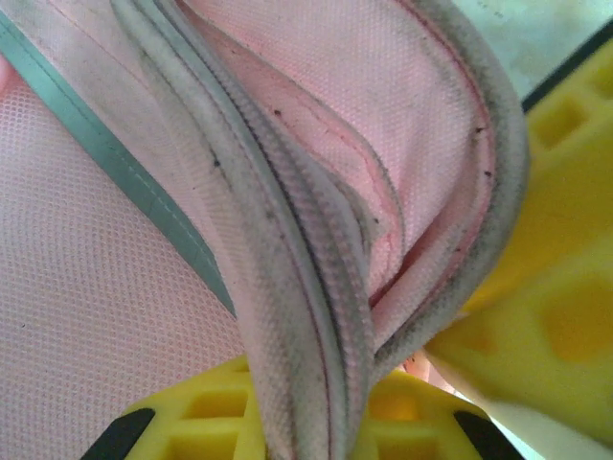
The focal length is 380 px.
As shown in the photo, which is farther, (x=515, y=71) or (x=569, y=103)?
(x=515, y=71)

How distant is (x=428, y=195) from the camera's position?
75mm

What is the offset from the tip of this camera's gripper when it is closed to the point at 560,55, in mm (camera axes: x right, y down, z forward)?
(171, -152, 156)

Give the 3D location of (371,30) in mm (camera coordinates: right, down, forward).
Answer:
(15, -43, 79)

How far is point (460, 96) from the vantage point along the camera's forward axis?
0.242 ft

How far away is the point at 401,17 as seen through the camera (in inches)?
3.04

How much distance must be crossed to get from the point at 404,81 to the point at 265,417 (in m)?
0.068

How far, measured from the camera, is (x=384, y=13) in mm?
79

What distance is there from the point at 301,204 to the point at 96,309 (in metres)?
0.096

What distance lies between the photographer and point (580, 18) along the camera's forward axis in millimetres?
262

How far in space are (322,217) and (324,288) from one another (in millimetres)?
12

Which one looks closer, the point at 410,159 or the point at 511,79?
the point at 410,159

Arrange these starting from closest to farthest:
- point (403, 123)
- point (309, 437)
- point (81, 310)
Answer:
point (309, 437), point (403, 123), point (81, 310)

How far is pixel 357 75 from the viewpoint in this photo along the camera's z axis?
0.080 m

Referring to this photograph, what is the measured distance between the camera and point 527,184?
69 millimetres

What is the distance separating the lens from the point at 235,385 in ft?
0.238

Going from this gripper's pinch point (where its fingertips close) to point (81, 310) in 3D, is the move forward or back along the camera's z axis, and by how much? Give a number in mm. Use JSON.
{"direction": "forward", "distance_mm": 30}

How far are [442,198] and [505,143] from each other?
0.050ft

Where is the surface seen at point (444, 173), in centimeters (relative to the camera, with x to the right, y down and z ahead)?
(2.8, -1.1, 7.5)

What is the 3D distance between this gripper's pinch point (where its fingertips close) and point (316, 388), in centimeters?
3.7

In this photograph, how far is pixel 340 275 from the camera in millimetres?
61

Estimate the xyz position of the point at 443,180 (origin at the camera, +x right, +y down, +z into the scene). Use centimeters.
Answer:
(2.8, -1.0, 7.5)

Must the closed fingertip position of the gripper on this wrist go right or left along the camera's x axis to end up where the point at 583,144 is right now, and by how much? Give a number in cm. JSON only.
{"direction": "right", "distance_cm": 4.6}

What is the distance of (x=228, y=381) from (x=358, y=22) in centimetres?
7.9

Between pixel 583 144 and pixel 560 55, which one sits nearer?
pixel 583 144

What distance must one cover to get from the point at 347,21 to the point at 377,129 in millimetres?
25

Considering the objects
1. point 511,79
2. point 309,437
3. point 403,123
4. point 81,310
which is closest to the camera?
point 309,437
